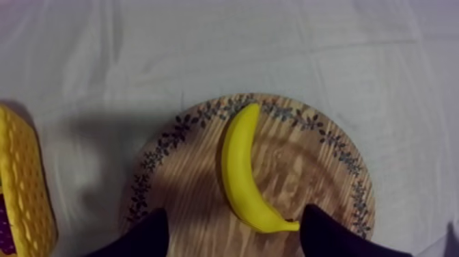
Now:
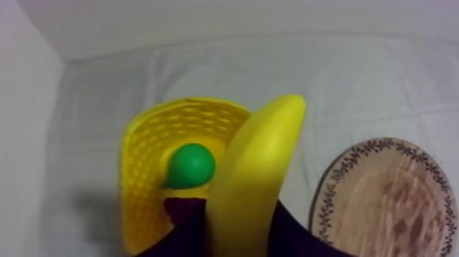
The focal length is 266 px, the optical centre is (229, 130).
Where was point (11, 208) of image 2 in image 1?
out of view
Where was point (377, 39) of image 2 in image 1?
out of view
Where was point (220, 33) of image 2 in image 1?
out of view
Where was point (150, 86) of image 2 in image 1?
out of view
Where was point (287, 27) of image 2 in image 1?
out of view
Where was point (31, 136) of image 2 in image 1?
out of view
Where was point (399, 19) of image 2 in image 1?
out of view
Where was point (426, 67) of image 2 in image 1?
out of view
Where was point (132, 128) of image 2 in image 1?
out of view
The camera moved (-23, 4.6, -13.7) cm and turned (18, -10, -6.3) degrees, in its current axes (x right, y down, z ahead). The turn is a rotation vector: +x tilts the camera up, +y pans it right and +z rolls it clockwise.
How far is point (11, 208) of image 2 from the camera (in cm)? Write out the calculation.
Same point in image 1: out of view, so can't triangulate
Depth by eye ≈ 33.1 cm
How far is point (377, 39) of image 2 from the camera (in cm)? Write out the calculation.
Same point in image 1: out of view, so can't triangulate
Depth by eye ≈ 55.3 cm
